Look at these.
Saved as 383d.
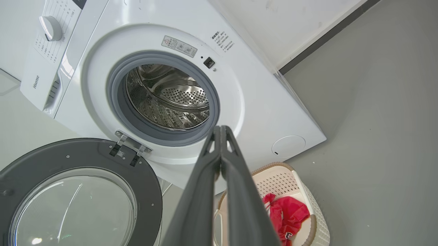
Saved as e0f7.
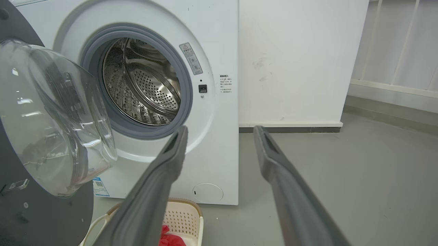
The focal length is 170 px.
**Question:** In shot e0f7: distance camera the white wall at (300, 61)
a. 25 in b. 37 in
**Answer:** b

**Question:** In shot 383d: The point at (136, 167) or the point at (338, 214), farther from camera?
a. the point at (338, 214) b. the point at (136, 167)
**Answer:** b

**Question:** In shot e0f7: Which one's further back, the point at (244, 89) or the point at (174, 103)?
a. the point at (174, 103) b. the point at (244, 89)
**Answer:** b

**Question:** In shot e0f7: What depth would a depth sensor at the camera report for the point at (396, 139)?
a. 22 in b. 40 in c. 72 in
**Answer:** b

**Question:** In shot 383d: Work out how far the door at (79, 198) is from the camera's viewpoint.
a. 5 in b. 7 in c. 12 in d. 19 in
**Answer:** d

